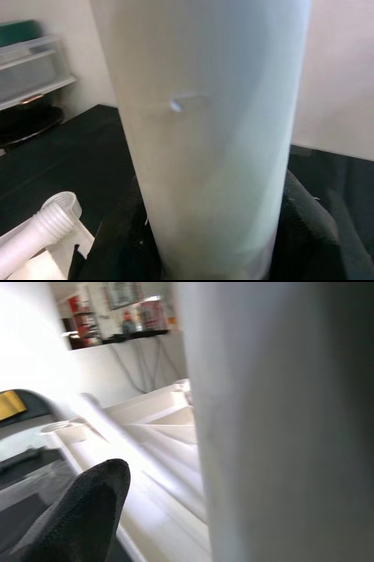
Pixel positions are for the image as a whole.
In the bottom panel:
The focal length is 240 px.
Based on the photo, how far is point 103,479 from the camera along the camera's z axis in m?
0.077

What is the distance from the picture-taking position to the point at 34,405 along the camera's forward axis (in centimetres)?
82.2

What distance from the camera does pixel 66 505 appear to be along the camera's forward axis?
6.5 cm

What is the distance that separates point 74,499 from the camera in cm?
6.7

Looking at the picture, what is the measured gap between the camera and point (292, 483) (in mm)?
118

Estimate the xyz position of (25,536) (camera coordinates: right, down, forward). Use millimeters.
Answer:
(-44, 32, 63)

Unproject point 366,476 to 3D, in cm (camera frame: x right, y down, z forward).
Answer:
(8.2, 2.6, 10.7)

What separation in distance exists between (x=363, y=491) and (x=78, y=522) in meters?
0.118

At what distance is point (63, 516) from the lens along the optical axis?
0.062 meters

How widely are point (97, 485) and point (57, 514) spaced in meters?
0.014

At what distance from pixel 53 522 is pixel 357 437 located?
0.127 meters

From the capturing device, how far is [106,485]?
7.6 cm

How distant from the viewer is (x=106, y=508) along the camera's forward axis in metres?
0.076
